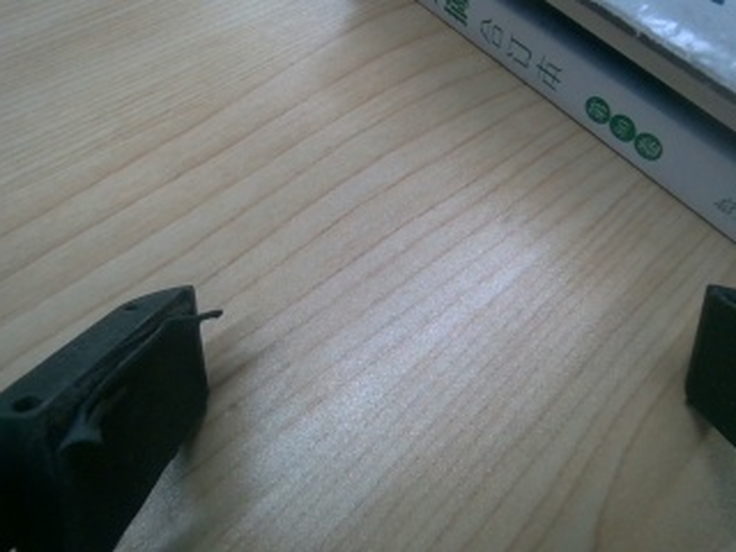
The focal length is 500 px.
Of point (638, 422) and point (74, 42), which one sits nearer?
point (638, 422)

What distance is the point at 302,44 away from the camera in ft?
0.457

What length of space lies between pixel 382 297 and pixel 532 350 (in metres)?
0.032

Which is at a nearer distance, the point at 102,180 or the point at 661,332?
the point at 661,332

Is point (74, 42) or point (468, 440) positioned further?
point (74, 42)

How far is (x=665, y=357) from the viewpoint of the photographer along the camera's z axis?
0.097 m

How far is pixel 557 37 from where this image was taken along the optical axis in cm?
11.3

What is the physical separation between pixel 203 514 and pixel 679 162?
118 millimetres

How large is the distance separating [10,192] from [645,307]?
0.146 metres

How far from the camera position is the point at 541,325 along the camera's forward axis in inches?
3.96

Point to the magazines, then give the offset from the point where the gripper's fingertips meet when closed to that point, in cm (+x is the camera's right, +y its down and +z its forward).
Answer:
(711, 148), offset (5.4, -3.3, -1.6)

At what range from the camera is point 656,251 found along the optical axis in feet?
0.349

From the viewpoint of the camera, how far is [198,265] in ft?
0.363

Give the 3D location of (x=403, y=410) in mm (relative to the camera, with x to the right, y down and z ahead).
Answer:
(7, 26, 95)

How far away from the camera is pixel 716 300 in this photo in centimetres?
7.6

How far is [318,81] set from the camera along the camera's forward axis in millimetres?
133

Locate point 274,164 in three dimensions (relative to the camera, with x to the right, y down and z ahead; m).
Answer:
(-0.022, -0.027, 0.122)

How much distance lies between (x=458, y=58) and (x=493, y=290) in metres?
0.069
